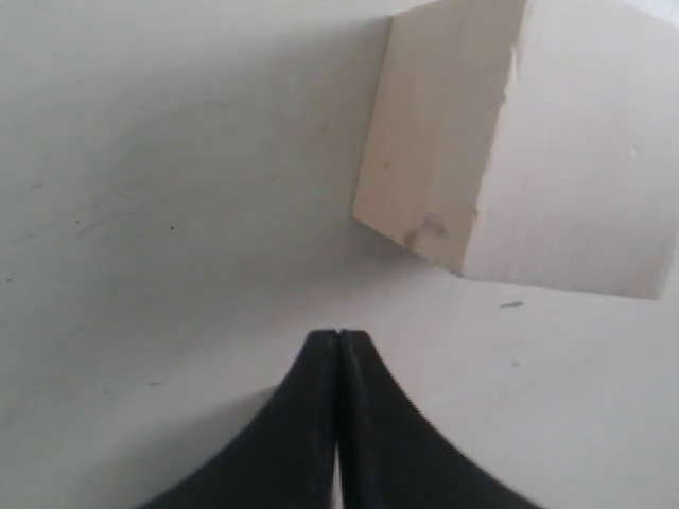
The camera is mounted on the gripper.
Q1. How far is point (378, 261) from point (500, 325)?
1. 0.254 metres
2. 0.139 metres
3. 0.076 metres
A1. 3

Q2. which one closer to camera, point (314, 126) or point (366, 462)?
1. point (366, 462)
2. point (314, 126)
A2. 1

Q3. Which is further off, point (500, 325) or point (179, 393)?
1. point (179, 393)
2. point (500, 325)
A3. 2

Q4. So how far away from us is point (639, 276) in this picture?
1. 1.647 metres
2. 0.748 metres
3. 0.340 metres
4. 0.155 metres
A4. 4

Q5. Point (125, 423) — depth?
1. 0.199 metres
2. 0.098 metres
A5. 1

Q6. Compute the norm of the vector from point (125, 423) to point (639, 276).
1. 0.264 metres
2. 0.184 metres
A6. 2

Q7. What's the straight distance from point (314, 126) over to point (179, 393)?
1. 0.053 metres
2. 0.116 metres
A7. 2

Q8. Need depth of point (378, 261) from the camera.
1. 0.221 metres
2. 0.154 metres
3. 0.459 metres
4. 0.319 metres
A8. 1

